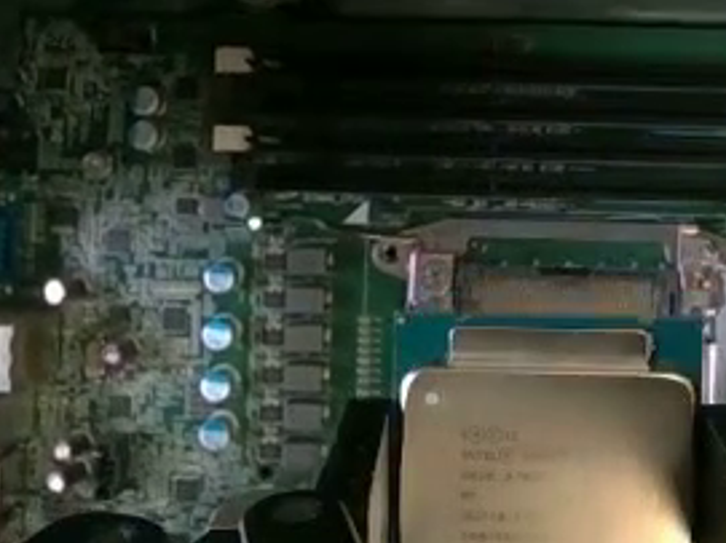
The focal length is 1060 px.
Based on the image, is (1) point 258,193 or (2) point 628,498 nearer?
(2) point 628,498

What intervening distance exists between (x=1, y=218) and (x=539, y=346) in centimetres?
20.6

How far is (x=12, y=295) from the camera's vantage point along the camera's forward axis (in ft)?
1.00

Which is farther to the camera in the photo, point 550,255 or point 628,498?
point 550,255

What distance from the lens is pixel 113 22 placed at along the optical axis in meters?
0.30

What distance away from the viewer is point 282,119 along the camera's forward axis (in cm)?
28.9

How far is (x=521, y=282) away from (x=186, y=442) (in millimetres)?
102

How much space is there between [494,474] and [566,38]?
0.563 feet

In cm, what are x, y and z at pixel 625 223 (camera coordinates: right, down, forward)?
(7.1, -1.3, 28.0)

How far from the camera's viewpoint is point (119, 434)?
0.30m

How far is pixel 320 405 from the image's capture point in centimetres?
29.2

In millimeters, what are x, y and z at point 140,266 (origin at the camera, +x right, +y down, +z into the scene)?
(-61, -2, 302)

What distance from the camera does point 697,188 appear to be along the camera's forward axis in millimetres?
276

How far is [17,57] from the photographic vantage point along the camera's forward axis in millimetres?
302

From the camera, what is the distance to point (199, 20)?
0.964 ft

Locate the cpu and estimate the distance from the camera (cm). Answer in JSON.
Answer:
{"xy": [547, 480], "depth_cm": 13.8}

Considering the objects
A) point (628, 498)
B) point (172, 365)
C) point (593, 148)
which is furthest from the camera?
point (172, 365)

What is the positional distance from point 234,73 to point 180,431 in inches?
3.94
